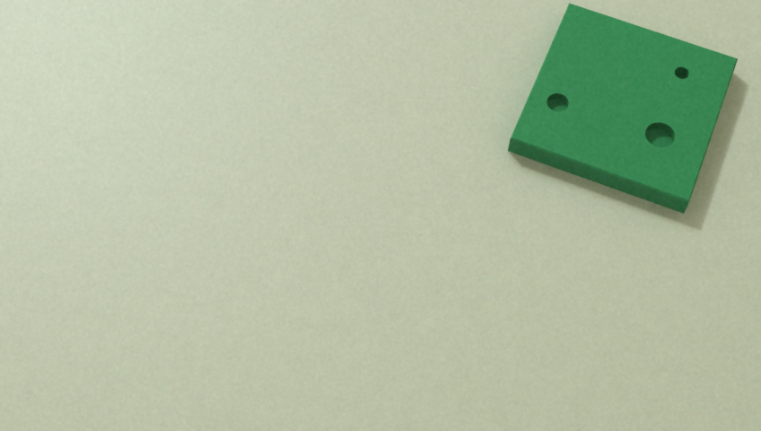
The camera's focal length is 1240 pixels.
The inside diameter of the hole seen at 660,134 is 0.4 in.
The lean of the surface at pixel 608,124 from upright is 90°.
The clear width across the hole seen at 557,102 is 0.3 in.
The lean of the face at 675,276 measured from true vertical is 90°.
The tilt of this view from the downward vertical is 29°.
